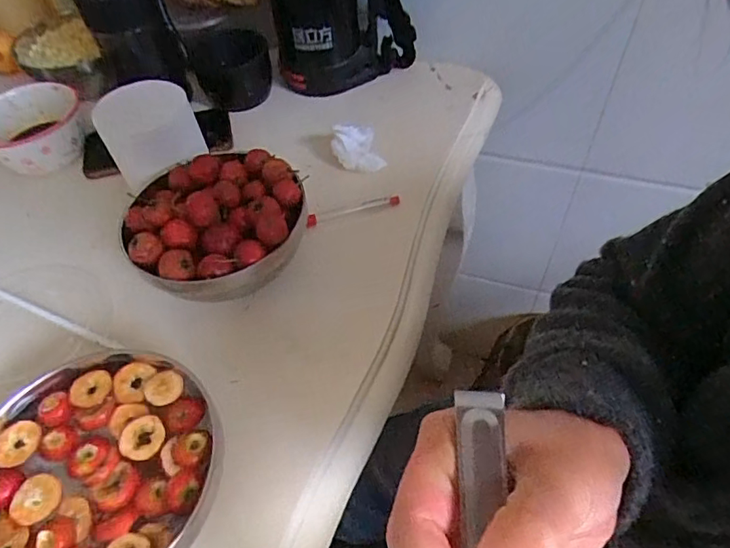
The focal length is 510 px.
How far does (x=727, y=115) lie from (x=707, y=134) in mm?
28

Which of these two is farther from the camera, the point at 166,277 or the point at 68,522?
the point at 166,277

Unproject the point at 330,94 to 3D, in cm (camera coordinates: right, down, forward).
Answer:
(-4.1, -21.3, 60.4)

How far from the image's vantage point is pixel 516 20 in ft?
1.921

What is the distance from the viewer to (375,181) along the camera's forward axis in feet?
1.692

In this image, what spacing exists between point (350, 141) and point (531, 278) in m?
0.553

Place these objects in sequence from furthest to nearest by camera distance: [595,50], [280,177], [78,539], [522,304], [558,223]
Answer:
[522,304] > [558,223] > [595,50] > [280,177] > [78,539]

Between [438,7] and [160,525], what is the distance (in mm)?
577

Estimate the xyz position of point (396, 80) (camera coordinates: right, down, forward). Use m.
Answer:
(0.038, -0.233, 0.616)

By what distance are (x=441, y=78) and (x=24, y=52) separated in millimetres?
508

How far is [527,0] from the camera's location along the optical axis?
0.571 meters

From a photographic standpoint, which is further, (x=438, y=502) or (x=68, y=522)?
(x=68, y=522)

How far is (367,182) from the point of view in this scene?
0.515 meters

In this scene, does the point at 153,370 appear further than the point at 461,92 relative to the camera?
No

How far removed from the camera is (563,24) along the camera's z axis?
586 millimetres

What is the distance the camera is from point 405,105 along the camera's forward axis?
1.936 feet

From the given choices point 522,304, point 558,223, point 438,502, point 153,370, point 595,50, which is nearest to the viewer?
point 438,502

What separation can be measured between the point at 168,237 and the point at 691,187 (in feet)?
2.013

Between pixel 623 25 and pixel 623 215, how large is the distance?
0.291m

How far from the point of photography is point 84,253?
1.590ft

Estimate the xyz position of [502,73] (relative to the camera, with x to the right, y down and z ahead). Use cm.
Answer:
(16.7, -24.3, 61.8)

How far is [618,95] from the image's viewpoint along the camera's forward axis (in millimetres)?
622

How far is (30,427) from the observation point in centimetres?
32.1
